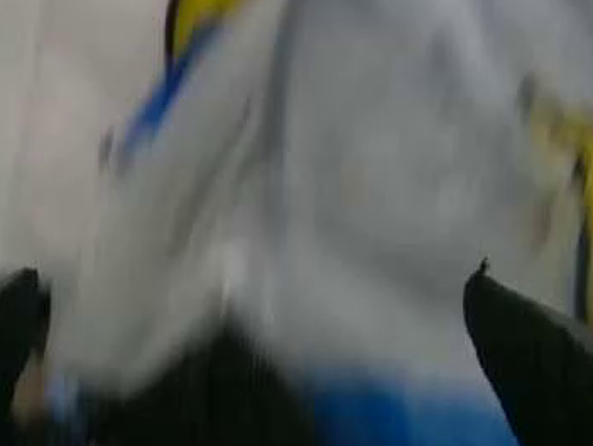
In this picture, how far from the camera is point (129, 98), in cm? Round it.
34 cm.
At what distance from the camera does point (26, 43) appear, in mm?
389 mm.
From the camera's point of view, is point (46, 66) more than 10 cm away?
Yes.
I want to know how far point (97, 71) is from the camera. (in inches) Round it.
13 in.
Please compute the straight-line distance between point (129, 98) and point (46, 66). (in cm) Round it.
6 cm.
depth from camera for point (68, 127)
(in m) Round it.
0.35 m.
